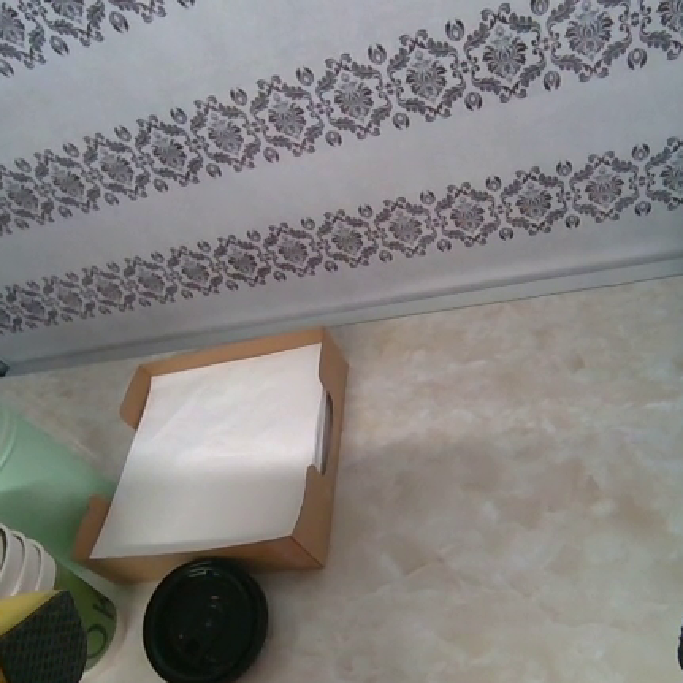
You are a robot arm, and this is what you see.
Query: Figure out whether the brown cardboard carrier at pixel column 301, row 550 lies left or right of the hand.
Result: For the brown cardboard carrier at pixel column 301, row 550, it's left.
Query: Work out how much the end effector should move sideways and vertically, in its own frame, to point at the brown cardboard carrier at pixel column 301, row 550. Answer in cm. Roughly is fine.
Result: The in-plane displacement from the gripper axis to the brown cardboard carrier at pixel column 301, row 550 amounts to 6cm to the left and 24cm down.
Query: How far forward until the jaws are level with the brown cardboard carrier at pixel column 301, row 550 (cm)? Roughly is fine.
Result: 29cm in the pointing direction.
